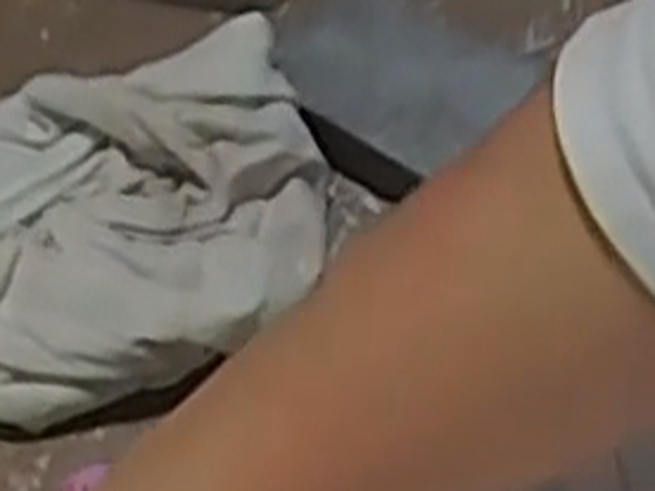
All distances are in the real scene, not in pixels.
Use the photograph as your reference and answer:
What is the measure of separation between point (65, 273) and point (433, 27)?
18.4 centimetres

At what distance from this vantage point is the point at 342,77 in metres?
0.585

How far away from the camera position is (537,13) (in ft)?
2.065

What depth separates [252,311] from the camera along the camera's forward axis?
1.694ft

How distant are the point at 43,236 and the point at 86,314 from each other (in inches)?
1.45

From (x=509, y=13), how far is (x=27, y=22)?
0.662 feet

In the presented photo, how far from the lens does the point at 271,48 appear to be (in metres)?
0.575

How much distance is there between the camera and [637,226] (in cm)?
32.4

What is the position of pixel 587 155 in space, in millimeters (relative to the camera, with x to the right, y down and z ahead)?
(54, -19, 329)

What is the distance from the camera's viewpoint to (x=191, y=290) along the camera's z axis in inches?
20.56

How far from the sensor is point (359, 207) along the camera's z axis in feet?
1.899

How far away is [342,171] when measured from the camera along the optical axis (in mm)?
586

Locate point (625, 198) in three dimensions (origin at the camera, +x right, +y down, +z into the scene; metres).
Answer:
(0.061, -0.010, 0.325)

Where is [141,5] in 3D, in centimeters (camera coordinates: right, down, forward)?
(-7.9, -10.2, 68.6)

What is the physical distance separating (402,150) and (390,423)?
22.3cm

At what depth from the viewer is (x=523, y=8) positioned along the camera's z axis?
0.632 meters

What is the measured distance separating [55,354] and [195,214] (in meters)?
0.068
